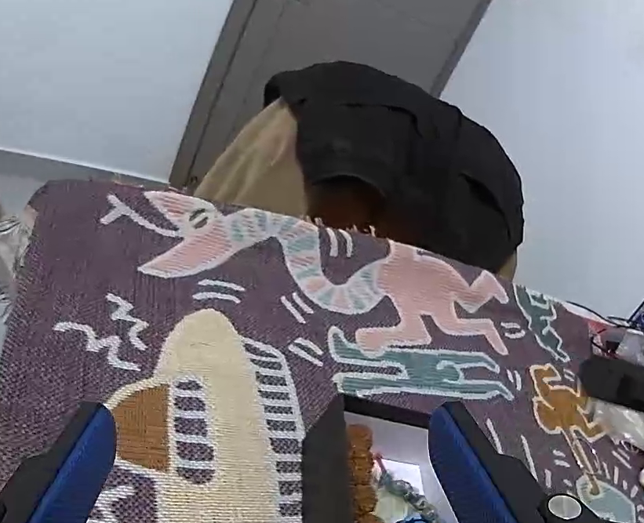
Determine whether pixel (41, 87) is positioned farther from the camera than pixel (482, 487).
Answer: yes
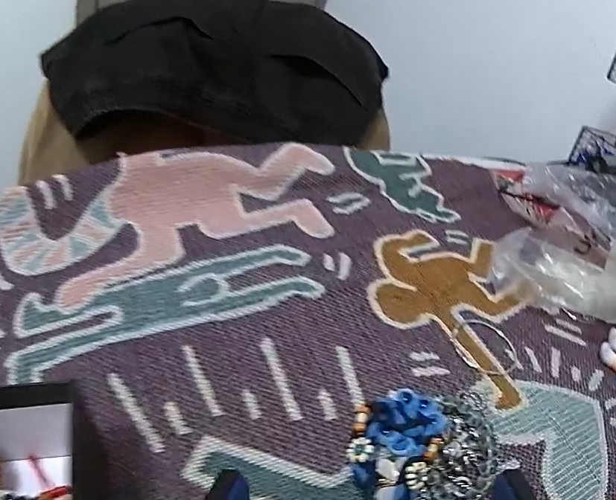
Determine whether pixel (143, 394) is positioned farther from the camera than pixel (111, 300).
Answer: no
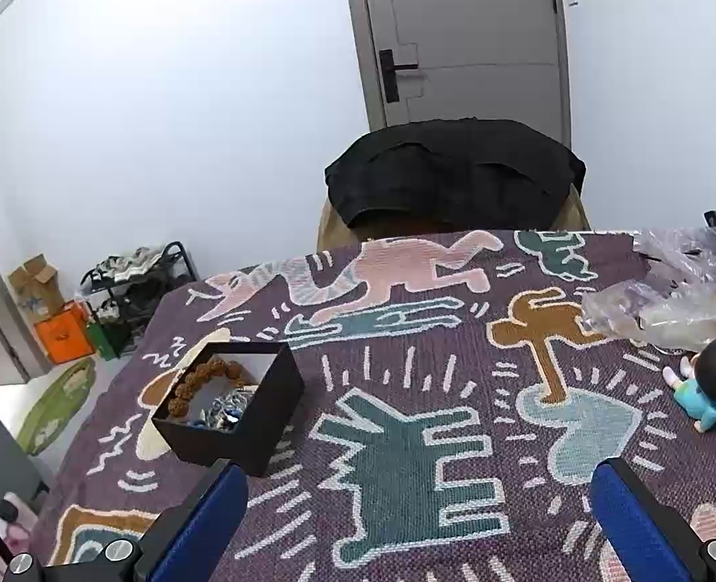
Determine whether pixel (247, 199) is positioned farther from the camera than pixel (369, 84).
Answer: yes
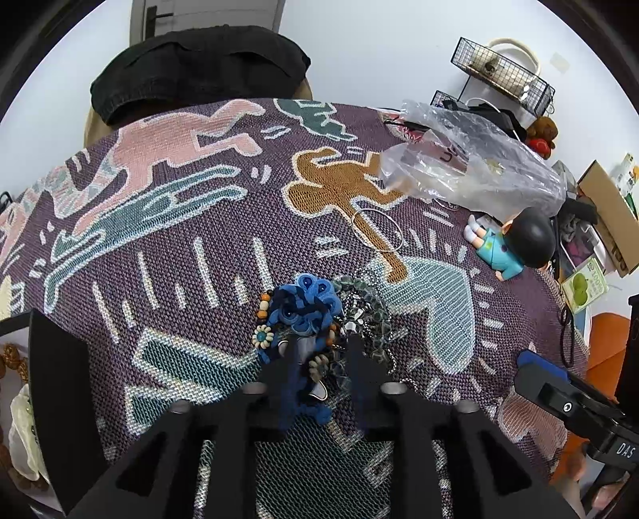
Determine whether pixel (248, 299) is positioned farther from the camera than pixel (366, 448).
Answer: yes
